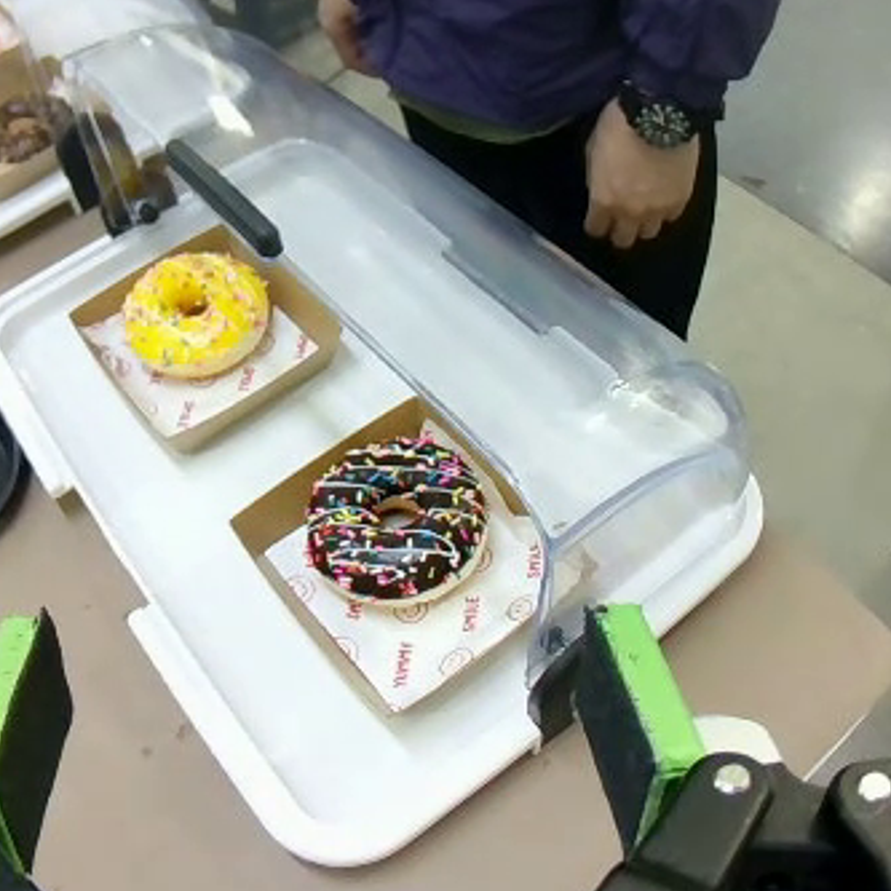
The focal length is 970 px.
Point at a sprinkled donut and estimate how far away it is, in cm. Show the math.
Pixel: (397, 525)
Opposite edges: (309, 521), (485, 521)
Apparent size = 485 - 309 = 176 px
Real size ≈ 9.0 cm
Depth = focal length * real size / apparent size = 970 * 9.0 / 176 = 49.6 cm
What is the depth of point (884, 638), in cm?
44.9
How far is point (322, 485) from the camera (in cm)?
50.5
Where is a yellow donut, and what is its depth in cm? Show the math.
Pixel: (196, 311)
Opposite edges: (124, 317), (268, 317)
Apparent size = 268 - 124 = 144 px
Real size ≈ 9.5 cm
Depth = focal length * real size / apparent size = 970 * 9.5 / 144 = 64.0 cm
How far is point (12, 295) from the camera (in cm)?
65.5
